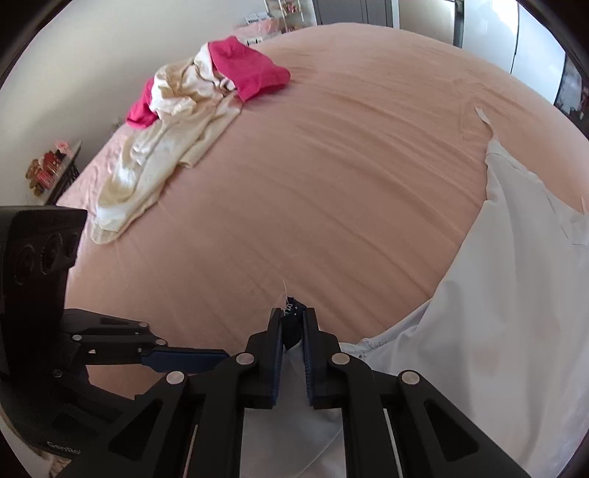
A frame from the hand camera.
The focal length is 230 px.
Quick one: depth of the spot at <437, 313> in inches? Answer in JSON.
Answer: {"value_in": 4.1}
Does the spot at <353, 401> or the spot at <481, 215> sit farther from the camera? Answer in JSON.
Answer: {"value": "spot at <481, 215>"}
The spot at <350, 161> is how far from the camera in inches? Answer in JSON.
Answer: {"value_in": 6.6}
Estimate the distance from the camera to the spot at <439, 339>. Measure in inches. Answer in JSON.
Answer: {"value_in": 3.9}
